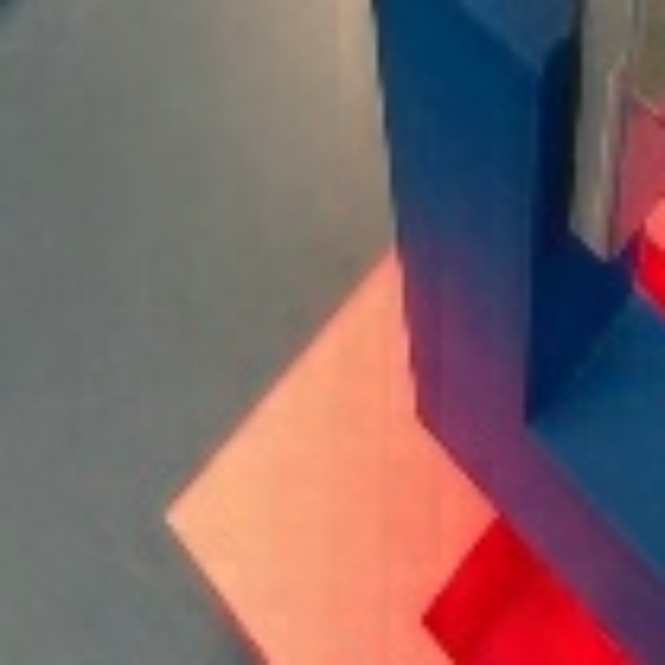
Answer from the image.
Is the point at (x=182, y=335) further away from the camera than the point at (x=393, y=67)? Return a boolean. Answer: true
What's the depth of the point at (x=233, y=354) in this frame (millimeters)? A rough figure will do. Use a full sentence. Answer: Looking through the camera, the point at (x=233, y=354) is about 340mm away.
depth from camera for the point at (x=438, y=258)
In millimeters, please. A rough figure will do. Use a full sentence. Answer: The distance from the camera to the point at (x=438, y=258) is 167mm.
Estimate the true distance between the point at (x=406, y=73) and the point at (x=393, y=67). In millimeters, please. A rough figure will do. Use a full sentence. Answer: The direct distance between the point at (x=406, y=73) and the point at (x=393, y=67) works out to 3mm.
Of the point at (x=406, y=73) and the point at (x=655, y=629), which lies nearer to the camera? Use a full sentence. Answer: Looking at the point at (x=406, y=73) and the point at (x=655, y=629), the camera sits closer to the point at (x=406, y=73).
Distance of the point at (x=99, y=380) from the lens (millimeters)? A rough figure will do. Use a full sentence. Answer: The camera is separated from the point at (x=99, y=380) by 346mm.
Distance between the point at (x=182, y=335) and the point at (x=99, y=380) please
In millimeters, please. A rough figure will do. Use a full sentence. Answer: As the crow flies, the point at (x=182, y=335) to the point at (x=99, y=380) is 29mm.
